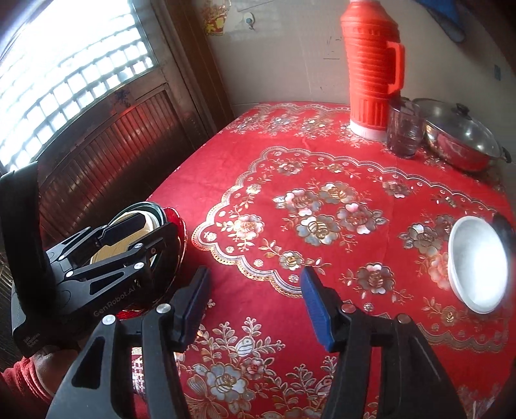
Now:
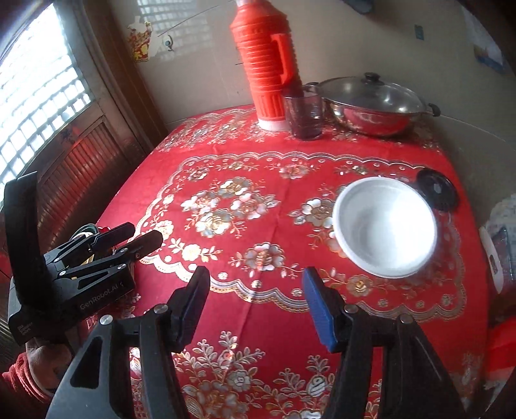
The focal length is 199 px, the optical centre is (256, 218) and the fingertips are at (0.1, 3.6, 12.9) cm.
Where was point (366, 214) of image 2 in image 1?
[458, 250]
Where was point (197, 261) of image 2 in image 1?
[299, 272]
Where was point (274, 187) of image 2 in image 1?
[380, 202]
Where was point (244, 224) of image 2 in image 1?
[354, 238]
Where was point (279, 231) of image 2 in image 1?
[389, 252]
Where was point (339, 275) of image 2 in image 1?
[437, 305]
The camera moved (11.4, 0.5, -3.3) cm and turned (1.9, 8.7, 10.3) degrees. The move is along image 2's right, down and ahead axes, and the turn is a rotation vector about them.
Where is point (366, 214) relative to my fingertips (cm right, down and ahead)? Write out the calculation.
Same point in image 1: (458, 250)
Lens distortion: too large to triangulate
Depth ≈ 23.2 cm
Right of the camera ≈ 14.4 cm
Down from the camera ≈ -0.5 cm
Offset = (right, down, depth) - fingertips = (14.4, -0.5, 23.2) - (0.1, 3.6, 12.9) = (14.3, -4.1, 10.3) cm
Is that point where the fingertips would close? no
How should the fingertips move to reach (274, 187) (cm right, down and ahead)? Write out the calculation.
Same point in image 1: (380, 202)
Lens distortion: too large to triangulate
Depth ≈ 32.5 cm
Right of the camera ≈ 3.1 cm
Down from the camera ≈ -5.1 cm
Offset = (right, down, depth) - fingertips = (3.1, -5.1, 32.5) - (0.1, 3.6, 12.9) = (3.0, -8.7, 19.6) cm
Is that point where the fingertips would close? no
